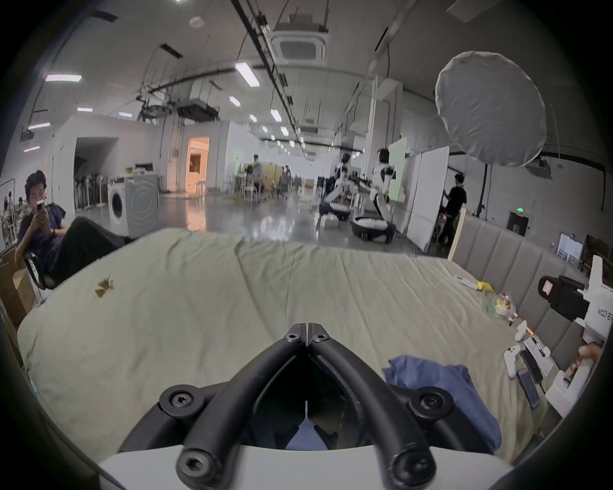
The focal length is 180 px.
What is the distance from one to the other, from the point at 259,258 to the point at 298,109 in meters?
7.946

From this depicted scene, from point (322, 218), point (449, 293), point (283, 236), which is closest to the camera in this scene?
point (449, 293)

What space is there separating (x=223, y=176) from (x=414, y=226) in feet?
21.383

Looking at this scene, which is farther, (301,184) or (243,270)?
(301,184)

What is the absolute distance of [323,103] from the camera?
5893 millimetres

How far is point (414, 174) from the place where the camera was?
10.273ft

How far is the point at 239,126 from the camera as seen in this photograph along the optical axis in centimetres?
613.3

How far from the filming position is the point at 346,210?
3947 mm

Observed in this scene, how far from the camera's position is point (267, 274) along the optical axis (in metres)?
0.644

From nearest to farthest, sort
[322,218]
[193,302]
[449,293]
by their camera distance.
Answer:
[193,302] < [449,293] < [322,218]

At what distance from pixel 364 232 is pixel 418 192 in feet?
4.770

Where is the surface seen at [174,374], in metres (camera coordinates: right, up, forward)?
(-0.252, -0.246, 0.225)

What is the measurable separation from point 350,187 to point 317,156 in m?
3.762

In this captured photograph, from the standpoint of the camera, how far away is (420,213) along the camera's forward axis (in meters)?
2.850

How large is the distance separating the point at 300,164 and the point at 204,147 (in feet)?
13.260

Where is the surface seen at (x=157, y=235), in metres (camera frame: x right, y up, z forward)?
(-0.860, 0.058, 0.822)

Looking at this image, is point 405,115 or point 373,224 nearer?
point 373,224

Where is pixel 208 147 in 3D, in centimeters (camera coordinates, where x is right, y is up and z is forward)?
(-389.1, 389.2, 580.8)

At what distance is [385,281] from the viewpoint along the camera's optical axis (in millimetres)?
700

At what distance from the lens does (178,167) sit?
18.992 ft

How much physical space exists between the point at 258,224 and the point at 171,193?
5.036m

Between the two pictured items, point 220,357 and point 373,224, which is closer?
point 220,357

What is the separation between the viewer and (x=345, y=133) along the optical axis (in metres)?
6.399
